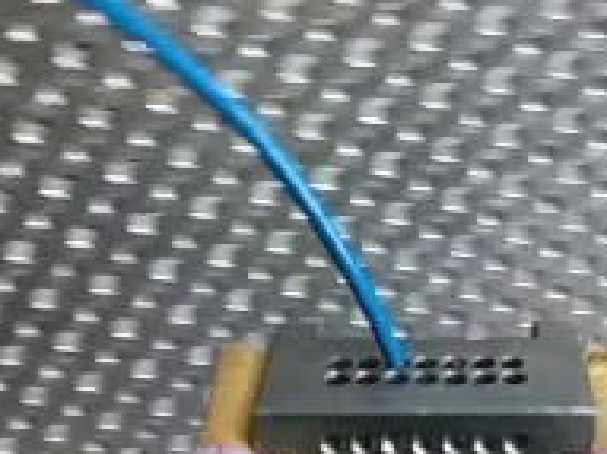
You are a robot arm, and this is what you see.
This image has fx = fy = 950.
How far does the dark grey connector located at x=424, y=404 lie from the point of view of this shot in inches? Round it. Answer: 4
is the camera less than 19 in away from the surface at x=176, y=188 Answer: Yes.
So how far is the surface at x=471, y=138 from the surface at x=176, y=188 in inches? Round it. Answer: 4
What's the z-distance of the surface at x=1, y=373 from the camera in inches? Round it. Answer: 14
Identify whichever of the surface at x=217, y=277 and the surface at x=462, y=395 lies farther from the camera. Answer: surface at x=217, y=277
